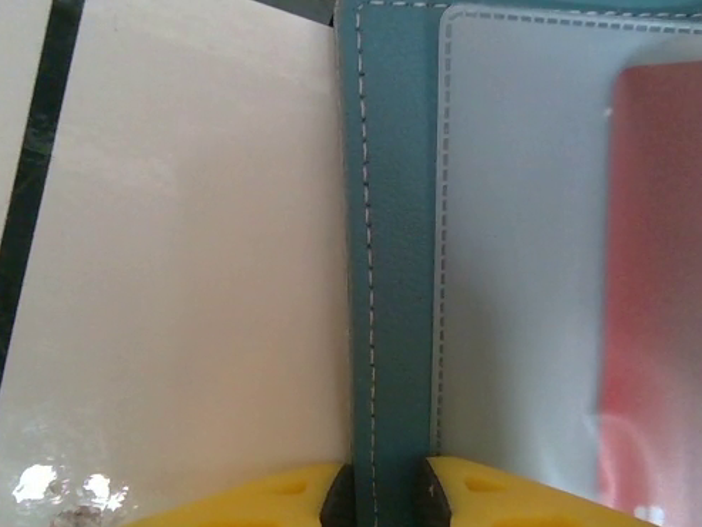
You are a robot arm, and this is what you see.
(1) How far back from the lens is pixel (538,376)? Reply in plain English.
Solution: Looking through the camera, pixel (538,376) is about 93 mm away.
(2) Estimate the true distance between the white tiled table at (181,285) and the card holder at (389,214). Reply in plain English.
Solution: A straight line from the white tiled table at (181,285) to the card holder at (389,214) would be 32 mm long.
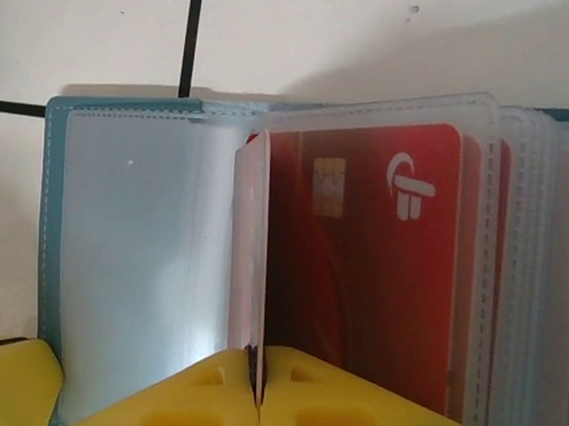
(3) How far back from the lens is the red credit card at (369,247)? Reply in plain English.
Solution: Looking through the camera, the red credit card at (369,247) is about 93 mm away.
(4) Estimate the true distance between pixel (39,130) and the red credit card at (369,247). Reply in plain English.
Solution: A straight line from pixel (39,130) to the red credit card at (369,247) would be 126 mm long.
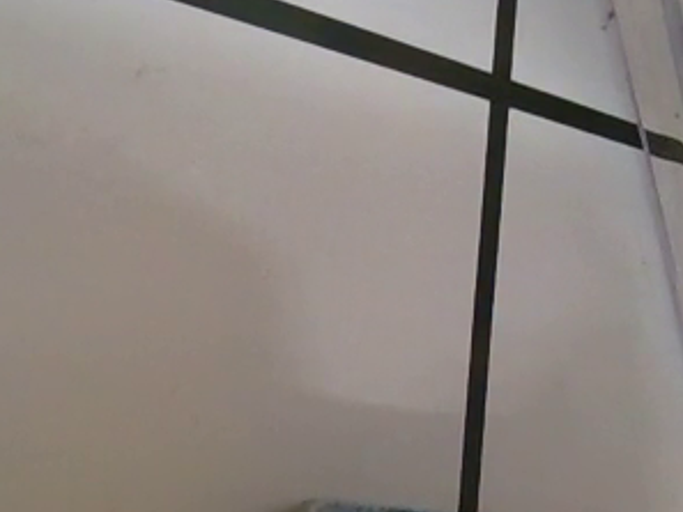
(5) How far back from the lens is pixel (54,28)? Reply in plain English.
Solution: Looking through the camera, pixel (54,28) is about 95 mm away.
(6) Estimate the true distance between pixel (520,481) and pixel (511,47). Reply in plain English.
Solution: A straight line from pixel (520,481) to pixel (511,47) would be 64 mm long.
